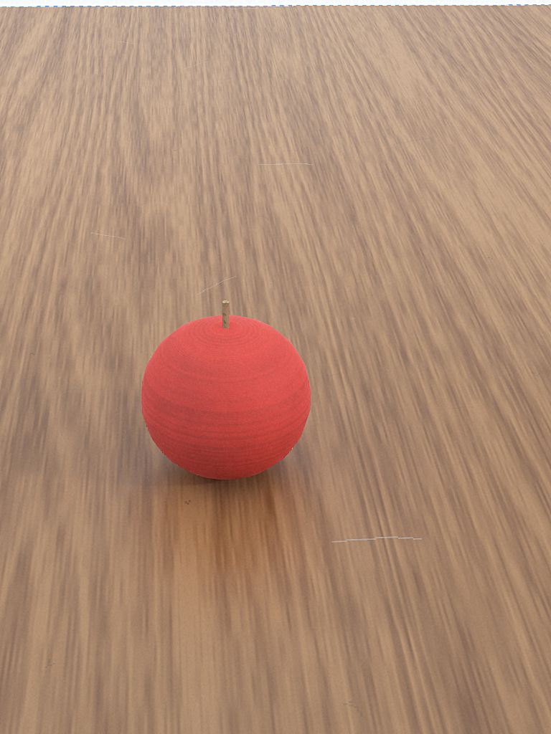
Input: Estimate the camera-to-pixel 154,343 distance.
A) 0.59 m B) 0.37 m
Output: A
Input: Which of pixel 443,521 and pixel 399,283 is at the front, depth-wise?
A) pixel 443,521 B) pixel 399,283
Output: A
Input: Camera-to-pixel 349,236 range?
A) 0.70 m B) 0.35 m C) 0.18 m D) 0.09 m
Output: A
